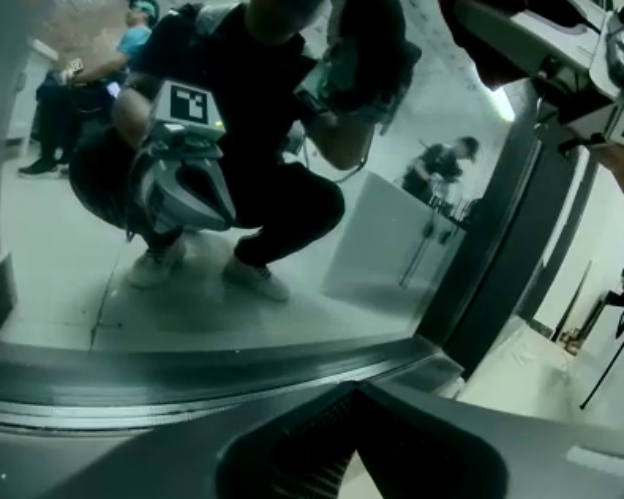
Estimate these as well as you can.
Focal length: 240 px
- What is the direct line distance between the dark upright frame post located at (504, 247) and the point at (248, 430)?
- approx 0.595 m
- Determine the additional camera distance of the point at (514, 261) over the point at (184, 409).
- I'd say 0.205 m.
- depth of the dark upright frame post located at (504, 247) relative to the point at (214, 425), how much more
- It's 0.375 m deeper.
- From this vantage point, how far off is the point at (436, 401)?
- I'd say 0.067 m.
- The point at (515, 100) or the point at (353, 131): which one is nearer the camera?
- Should be the point at (353, 131).
